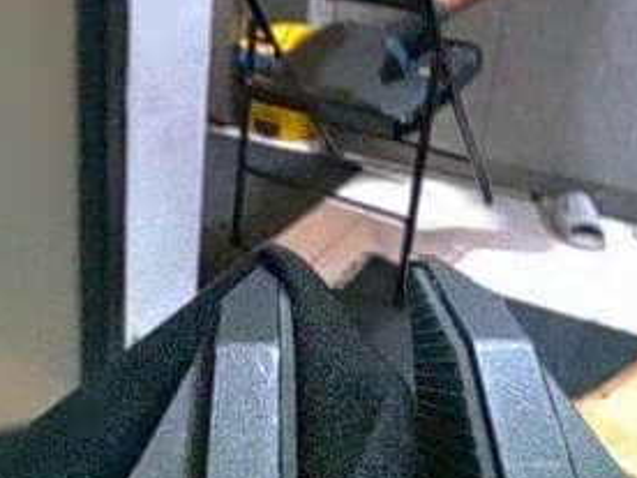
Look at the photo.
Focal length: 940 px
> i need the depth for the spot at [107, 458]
Approximately 108 millimeters.
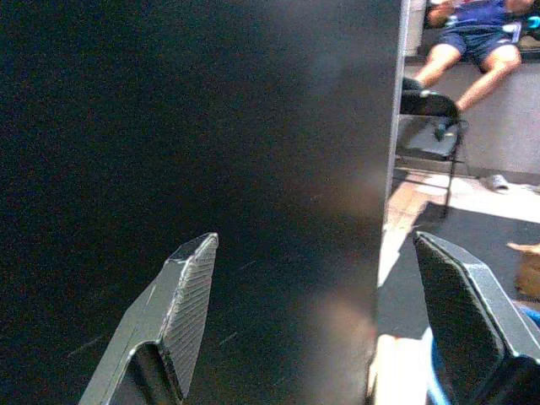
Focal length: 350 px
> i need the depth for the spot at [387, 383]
Approximately 842 millimeters.
